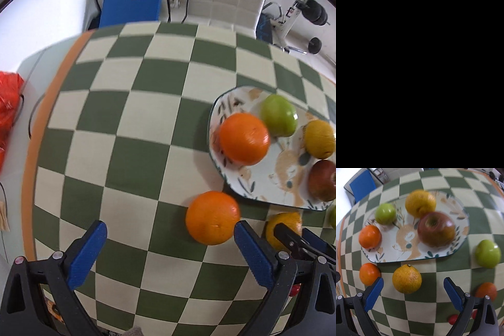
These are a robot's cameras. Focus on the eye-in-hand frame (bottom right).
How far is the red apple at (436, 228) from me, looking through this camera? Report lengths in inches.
about 4.1 inches

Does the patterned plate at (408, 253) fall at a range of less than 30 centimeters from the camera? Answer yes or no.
yes

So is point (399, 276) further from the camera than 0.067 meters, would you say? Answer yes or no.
yes

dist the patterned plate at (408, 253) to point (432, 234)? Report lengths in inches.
about 2.8 inches

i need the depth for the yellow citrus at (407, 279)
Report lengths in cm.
about 12.3 centimeters

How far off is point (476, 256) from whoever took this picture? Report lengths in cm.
about 12.4 centimeters

